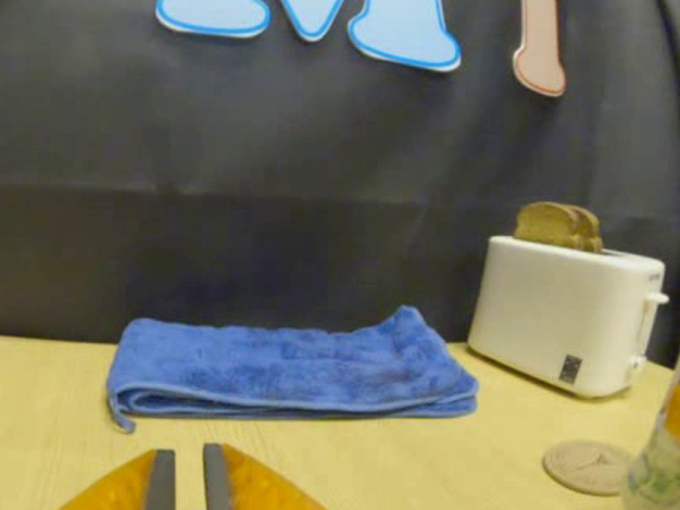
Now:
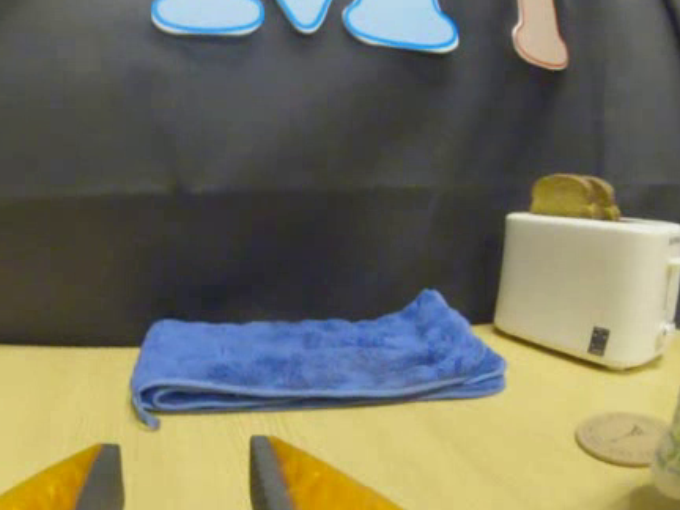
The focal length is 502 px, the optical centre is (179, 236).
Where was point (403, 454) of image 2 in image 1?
[373, 470]
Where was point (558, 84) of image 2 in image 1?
[553, 111]
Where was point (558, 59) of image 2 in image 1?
[556, 86]
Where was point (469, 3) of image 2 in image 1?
[475, 24]
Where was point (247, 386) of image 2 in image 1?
[225, 393]
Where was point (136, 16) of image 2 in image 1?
[140, 10]
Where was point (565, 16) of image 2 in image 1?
[568, 44]
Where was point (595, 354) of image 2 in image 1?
[566, 382]
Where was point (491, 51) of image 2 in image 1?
[492, 73]
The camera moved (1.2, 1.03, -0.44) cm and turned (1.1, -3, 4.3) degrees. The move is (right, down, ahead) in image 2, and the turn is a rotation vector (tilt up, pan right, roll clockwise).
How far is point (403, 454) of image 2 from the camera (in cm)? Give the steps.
Same point in image 1: (373, 470)
Lens distortion: too large to triangulate
Estimated depth ≈ 30.5 cm
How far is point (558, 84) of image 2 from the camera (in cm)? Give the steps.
Same point in image 1: (553, 111)
Lens distortion: too large to triangulate
Estimated depth ≈ 55.7 cm
